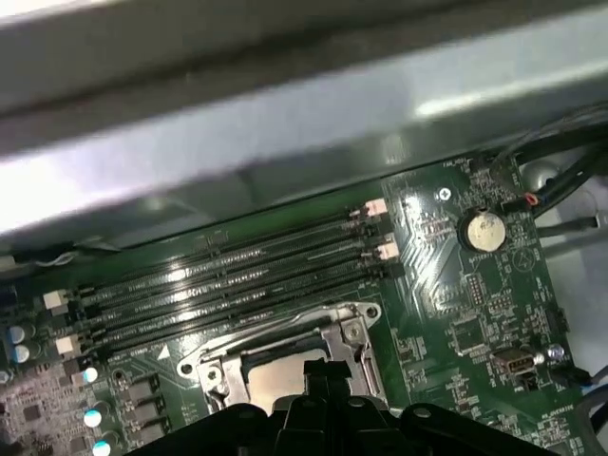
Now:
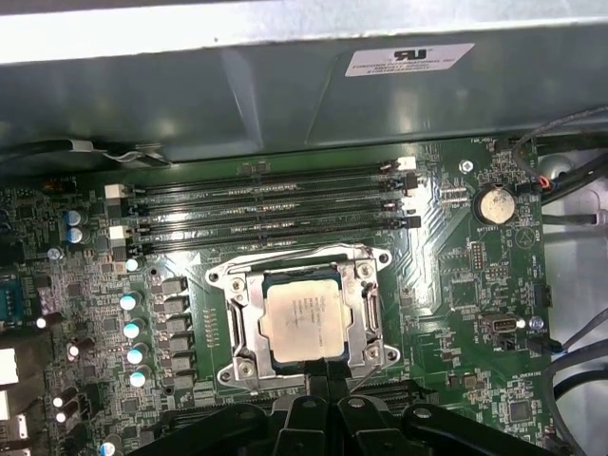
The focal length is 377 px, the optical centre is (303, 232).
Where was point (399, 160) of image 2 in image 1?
[367, 204]
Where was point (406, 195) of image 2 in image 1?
[382, 241]
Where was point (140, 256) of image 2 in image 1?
[98, 362]
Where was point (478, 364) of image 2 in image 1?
[500, 410]
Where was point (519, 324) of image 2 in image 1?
[537, 360]
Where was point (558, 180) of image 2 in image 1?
[546, 188]
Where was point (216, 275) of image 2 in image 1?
[189, 366]
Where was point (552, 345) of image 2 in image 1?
[579, 376]
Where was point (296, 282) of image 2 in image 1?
[280, 359]
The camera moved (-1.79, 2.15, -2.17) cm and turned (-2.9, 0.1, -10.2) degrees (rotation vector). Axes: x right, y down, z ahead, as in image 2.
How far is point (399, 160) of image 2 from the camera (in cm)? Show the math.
In image 1: (367, 204)
Lens distortion: small
Corrected for the turn = (367, 204) rotated by (2.9, -0.1, 10.2) degrees = (372, 197)
Disparity in y = 197 - 160 = 37 px
Pixels from centre = 197 - 232 = -35 px
Depth = (focal length * move down - pixels from centre * move ahead) / disparity = (377 * 2.15 - (-35) * (-2.17)) / 37 = (810.55 - 75.95) / 37 = 734.6 / 37 = 19.9 cm
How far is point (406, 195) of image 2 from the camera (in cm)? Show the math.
In image 1: (382, 241)
Lens distortion: small
Corrected for the turn = (382, 241) rotated by (2.9, -0.1, 10.2) degrees = (380, 236)
Disparity in y = 236 - 195 = 41 px
Pixels from centre = 236 - 232 = 4 px
Depth = (focal length * move down - pixels from centre * move ahead) / disparity = (377 * 2.15 - 4 * (-2.17)) / 41 = (810.55 - (-8.68)) / 41 = 819.23 / 41 = 20.0 cm
